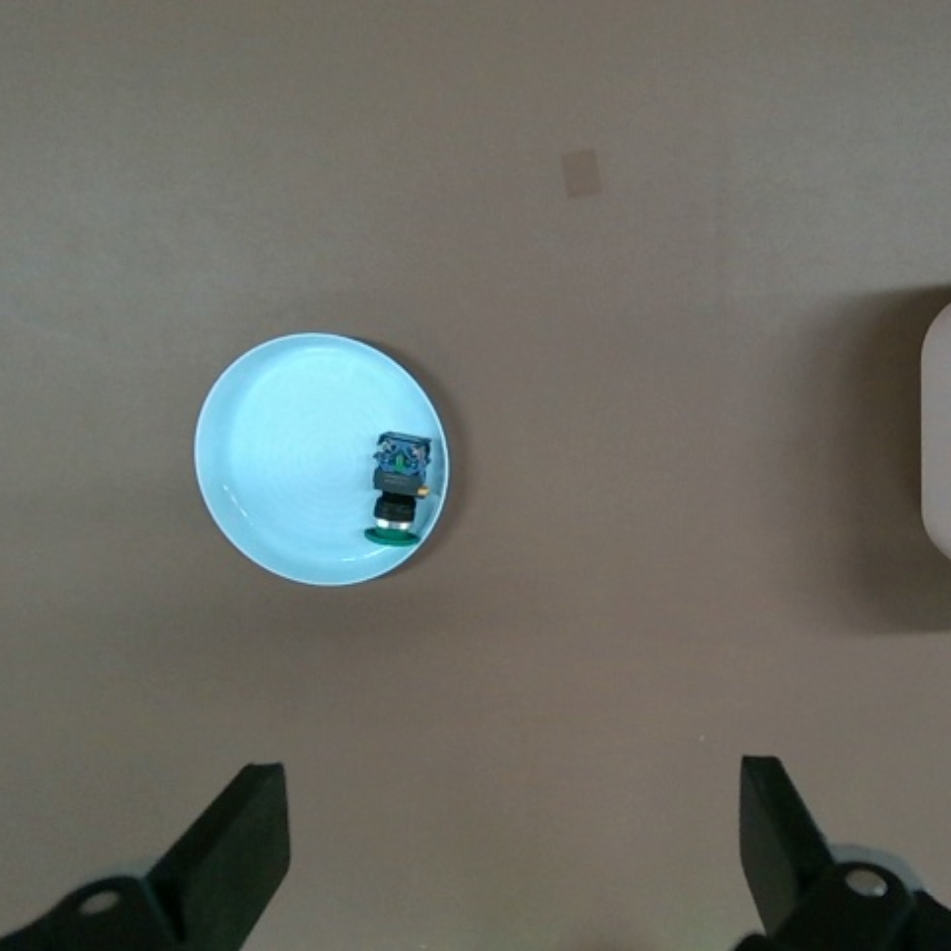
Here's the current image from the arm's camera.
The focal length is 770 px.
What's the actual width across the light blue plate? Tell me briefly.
Roughly 185 millimetres.
